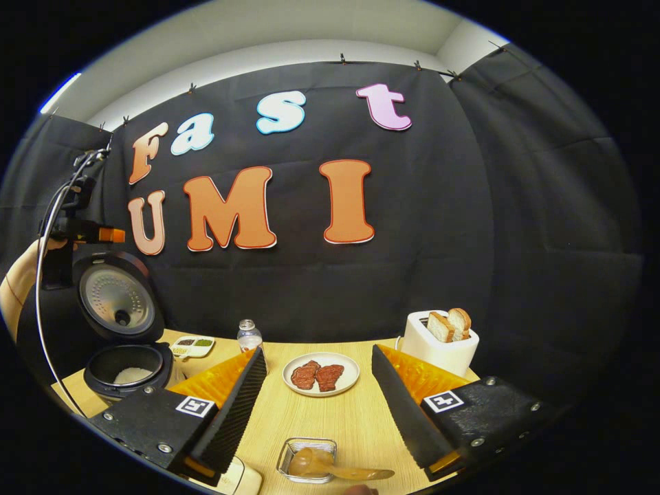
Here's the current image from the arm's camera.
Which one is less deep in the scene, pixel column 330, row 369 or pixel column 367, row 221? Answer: Pixel column 330, row 369
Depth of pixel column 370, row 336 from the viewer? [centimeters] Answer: Approximately 73.7 cm
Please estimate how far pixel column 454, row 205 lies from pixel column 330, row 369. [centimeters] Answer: Approximately 71.1 cm
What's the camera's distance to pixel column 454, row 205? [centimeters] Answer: Approximately 67.6 cm
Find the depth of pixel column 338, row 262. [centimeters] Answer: Approximately 70.7 cm
